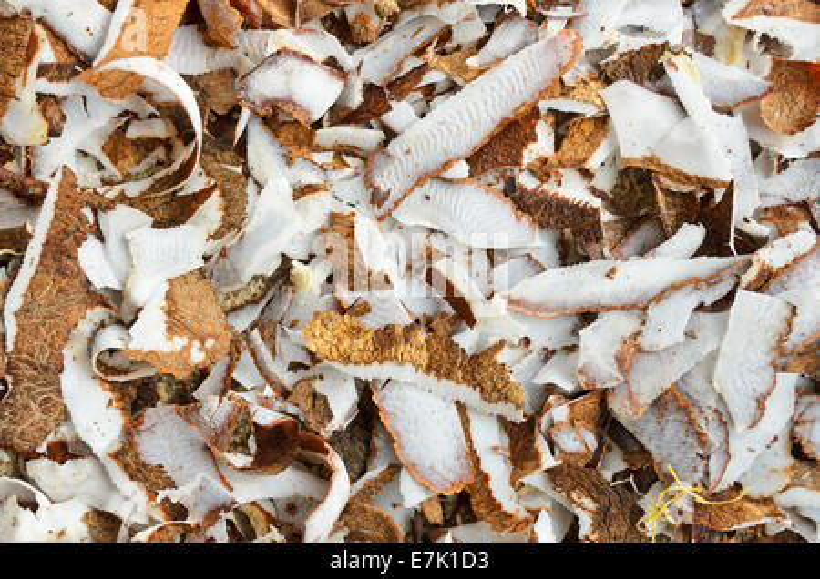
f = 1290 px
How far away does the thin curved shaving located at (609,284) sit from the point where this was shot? Somewhere near 0.343 meters.
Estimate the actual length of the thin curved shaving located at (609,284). I'd put the thin curved shaving located at (609,284) at 0.062 meters.
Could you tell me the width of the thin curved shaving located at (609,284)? Roughly 0.013 meters.
